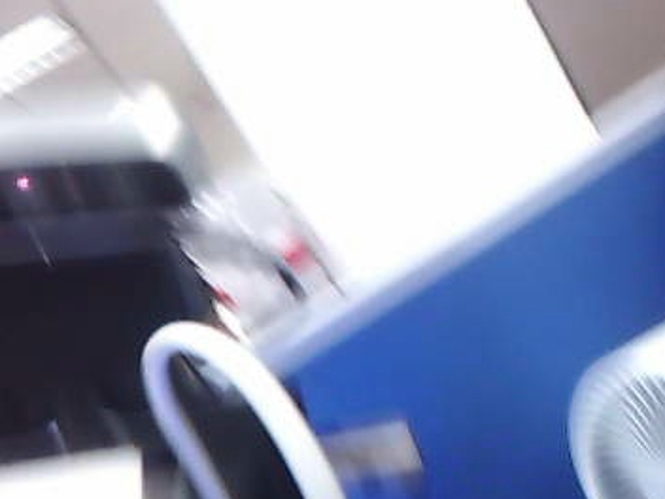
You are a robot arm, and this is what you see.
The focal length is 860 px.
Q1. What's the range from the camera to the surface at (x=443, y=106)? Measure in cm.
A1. 205.0

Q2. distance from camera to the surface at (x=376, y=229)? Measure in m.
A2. 2.039

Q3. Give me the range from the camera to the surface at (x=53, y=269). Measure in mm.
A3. 222

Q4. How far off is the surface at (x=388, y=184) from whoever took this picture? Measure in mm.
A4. 2044

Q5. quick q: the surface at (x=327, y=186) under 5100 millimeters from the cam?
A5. yep

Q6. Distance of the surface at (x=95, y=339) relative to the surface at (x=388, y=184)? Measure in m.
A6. 1.832

